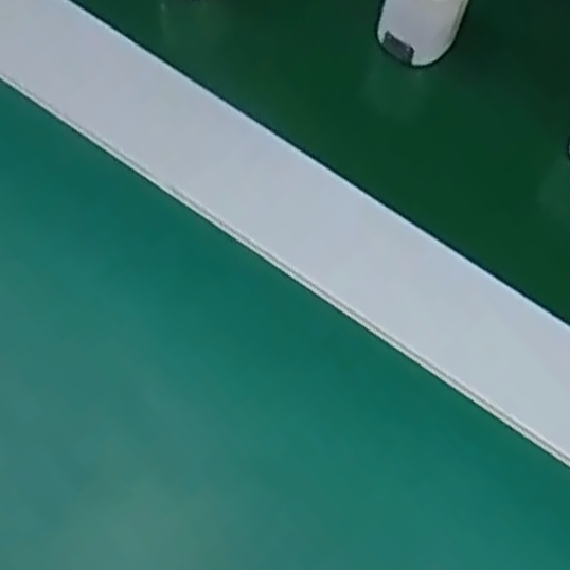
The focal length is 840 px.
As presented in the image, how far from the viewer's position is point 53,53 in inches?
12.81

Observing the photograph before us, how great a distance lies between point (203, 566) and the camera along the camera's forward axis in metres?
0.416

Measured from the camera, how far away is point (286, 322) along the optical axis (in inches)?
16.53

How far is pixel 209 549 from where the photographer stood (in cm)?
41.8

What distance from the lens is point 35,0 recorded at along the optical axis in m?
0.334

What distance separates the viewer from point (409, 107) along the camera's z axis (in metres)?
0.364

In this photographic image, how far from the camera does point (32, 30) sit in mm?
331

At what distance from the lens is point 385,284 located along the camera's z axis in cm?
30.0

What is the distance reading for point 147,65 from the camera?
0.317m

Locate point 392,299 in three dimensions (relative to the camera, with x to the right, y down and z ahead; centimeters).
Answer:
(3.8, 0.6, 30.1)
